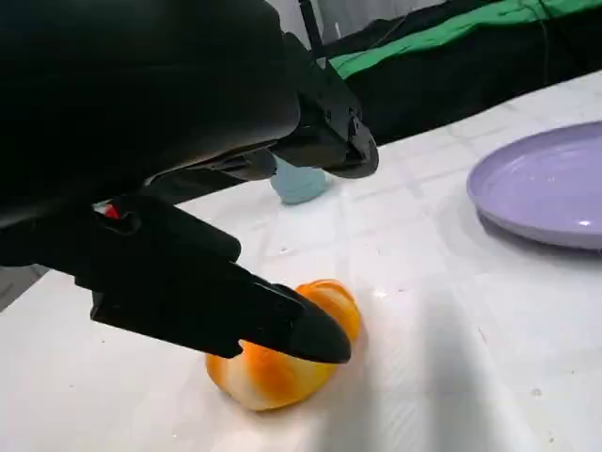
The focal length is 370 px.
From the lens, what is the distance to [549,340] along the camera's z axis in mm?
204

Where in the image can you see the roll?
(283, 362)

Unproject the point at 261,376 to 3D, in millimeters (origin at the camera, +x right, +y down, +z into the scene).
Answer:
(-24, 81, 200)

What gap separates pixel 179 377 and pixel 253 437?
91mm

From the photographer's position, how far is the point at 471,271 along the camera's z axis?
0.892 ft

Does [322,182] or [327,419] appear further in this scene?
[322,182]

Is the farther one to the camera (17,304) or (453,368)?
(17,304)

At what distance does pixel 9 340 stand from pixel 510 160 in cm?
57.1

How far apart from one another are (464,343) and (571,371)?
5.3 centimetres

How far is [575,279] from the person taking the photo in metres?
0.235

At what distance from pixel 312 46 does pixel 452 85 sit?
0.429 m

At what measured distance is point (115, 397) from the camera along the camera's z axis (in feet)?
0.906

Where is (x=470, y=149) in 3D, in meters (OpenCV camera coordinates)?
(0.209, -0.099, 0.467)

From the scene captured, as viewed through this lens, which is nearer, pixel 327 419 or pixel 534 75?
pixel 327 419

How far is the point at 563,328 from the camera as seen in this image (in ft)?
0.680

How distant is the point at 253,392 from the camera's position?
0.203 m

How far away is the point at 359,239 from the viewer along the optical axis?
0.361m

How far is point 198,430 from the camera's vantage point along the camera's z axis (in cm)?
22.7
